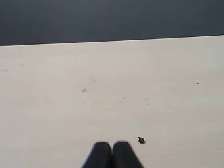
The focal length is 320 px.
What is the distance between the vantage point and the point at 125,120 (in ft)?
1.521

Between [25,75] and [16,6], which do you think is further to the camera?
[16,6]

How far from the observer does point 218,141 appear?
421 millimetres

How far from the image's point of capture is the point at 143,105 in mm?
494

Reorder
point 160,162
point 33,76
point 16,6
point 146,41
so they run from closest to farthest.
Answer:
point 160,162 → point 33,76 → point 146,41 → point 16,6

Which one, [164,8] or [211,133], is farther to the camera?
[164,8]

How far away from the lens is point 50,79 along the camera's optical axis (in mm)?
576

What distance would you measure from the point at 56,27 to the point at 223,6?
52.3 centimetres

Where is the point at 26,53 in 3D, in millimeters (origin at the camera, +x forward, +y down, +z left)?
(673, -65, 178)

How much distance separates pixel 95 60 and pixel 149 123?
0.714 feet

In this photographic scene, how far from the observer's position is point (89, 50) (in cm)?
67.4

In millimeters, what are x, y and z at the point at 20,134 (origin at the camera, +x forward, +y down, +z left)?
(444, 69, 125)

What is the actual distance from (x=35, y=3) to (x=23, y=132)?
0.631m

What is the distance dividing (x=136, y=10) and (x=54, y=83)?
0.522m

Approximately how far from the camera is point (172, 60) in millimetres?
621

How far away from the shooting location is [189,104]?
0.495 meters

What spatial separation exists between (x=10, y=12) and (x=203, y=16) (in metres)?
0.600

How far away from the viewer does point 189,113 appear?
477 millimetres

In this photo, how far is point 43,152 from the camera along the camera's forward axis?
412 millimetres

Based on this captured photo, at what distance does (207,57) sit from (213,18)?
44.1 centimetres

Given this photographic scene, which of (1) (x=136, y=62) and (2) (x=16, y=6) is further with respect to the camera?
(2) (x=16, y=6)

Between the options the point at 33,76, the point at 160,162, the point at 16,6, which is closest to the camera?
the point at 160,162

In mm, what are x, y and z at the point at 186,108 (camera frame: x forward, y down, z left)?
(485, 37, -111)
